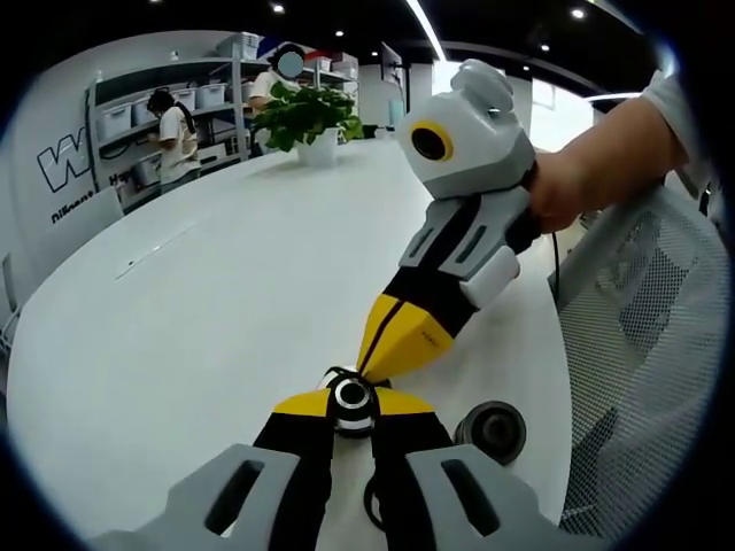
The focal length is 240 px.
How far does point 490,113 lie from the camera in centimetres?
9.9

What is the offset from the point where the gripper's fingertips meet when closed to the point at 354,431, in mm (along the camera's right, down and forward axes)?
(-8, 22, -4)

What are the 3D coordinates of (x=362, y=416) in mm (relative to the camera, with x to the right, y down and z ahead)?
(0, 72, 114)

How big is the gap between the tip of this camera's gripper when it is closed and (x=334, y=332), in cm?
7.5

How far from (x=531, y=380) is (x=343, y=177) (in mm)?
576

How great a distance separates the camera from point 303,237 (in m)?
0.312

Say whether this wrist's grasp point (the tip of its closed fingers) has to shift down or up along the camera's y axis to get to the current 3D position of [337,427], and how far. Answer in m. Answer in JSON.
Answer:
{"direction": "down", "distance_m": 0.019}

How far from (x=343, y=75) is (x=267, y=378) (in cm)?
465.8

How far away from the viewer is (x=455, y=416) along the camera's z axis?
0.413 ft

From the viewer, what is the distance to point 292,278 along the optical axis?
240mm

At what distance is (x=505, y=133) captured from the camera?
95 millimetres

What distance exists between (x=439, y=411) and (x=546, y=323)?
0.145m

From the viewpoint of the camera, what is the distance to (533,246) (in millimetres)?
303

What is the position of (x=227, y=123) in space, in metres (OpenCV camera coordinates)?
(-1.544, -1.789, 2.039)

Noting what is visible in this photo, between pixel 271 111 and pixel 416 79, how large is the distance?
16.552 feet

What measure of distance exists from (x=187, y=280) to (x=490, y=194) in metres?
0.311

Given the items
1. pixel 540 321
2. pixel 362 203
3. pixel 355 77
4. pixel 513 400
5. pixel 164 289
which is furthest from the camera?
pixel 355 77

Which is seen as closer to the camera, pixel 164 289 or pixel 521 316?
pixel 521 316

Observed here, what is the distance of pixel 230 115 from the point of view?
6.472ft

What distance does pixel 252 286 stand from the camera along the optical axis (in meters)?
0.229

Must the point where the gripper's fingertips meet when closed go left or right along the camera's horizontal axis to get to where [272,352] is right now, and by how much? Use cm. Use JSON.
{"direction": "left", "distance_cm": 7.1}

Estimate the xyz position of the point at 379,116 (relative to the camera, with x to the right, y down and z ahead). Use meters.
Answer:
(0.344, -3.380, 4.216)

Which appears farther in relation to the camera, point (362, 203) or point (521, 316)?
point (362, 203)

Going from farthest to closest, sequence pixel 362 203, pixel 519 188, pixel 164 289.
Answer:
pixel 362 203 > pixel 164 289 > pixel 519 188

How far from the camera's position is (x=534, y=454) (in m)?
0.094

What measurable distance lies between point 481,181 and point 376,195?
1.139 feet

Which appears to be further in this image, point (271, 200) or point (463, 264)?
point (271, 200)
